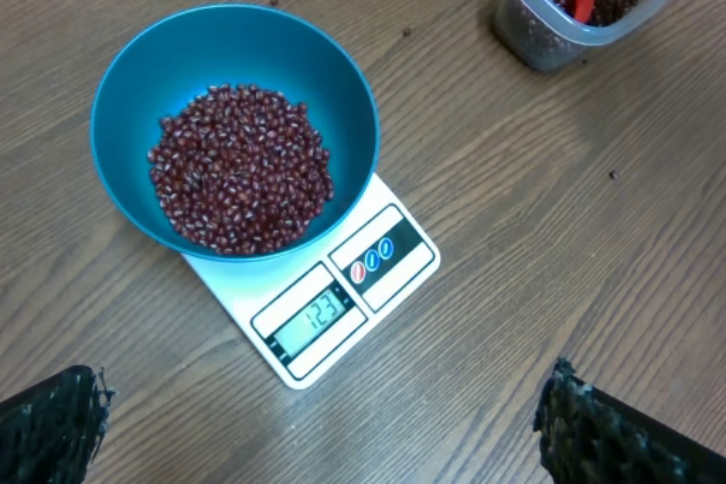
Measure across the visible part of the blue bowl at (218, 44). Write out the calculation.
Actual size ≈ 16.6 cm
Opposite edges: (91, 133), (378, 133)
Apparent size = 378 − 91 = 287 px
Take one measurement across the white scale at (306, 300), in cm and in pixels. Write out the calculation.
Actual size ≈ 15.2 cm
Opposite edges: (239, 327), (398, 200)
Apparent size = √((398 − 239)² + (327 − 200)²) = 203 px
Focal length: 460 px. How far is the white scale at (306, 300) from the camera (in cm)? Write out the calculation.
Distance = focal length × actual size / apparent size = 460 × 15.2 / 203 = 34.4 cm
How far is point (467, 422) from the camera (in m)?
0.338
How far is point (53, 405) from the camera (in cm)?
7.9
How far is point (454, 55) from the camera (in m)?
0.430
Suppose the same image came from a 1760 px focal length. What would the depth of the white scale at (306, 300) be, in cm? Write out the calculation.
Distance = focal length × actual size / apparent size = 1760 × 15.2 / 203 = 131.8 cm
